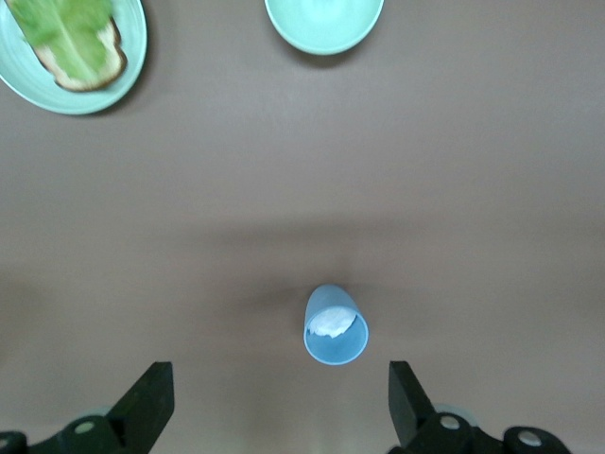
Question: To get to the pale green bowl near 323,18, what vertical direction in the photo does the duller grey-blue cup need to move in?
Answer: up

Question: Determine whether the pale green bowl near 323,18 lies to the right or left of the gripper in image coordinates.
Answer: right

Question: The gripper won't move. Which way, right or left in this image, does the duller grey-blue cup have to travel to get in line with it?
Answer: left

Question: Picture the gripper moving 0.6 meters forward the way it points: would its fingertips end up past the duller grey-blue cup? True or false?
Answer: true

